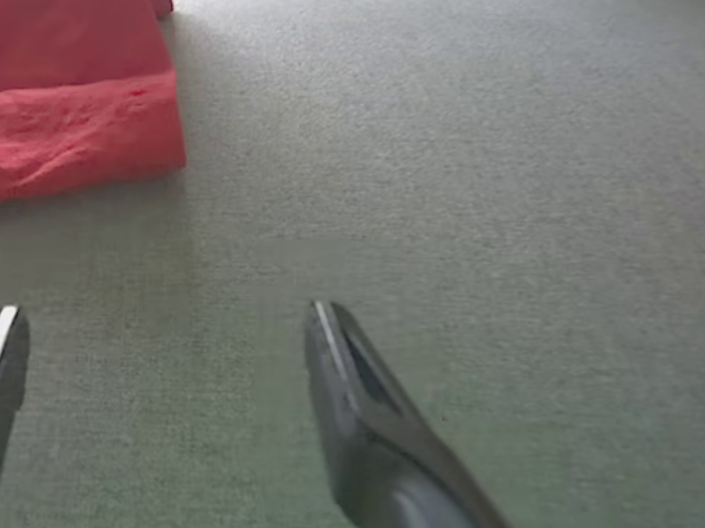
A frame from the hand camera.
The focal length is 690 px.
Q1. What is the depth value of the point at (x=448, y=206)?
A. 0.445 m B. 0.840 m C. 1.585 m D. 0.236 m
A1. D

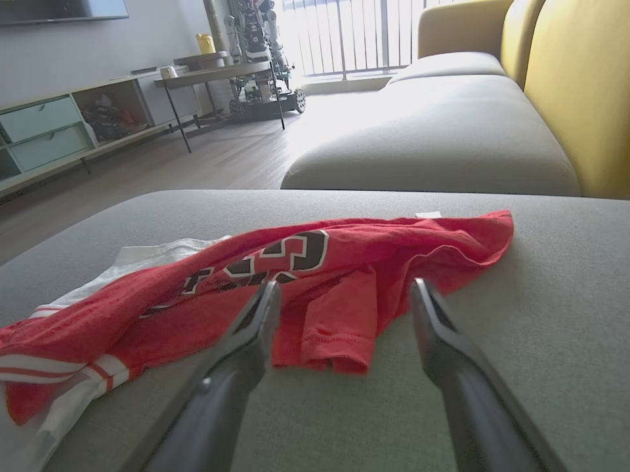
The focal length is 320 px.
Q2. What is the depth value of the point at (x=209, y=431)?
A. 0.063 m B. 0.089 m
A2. A

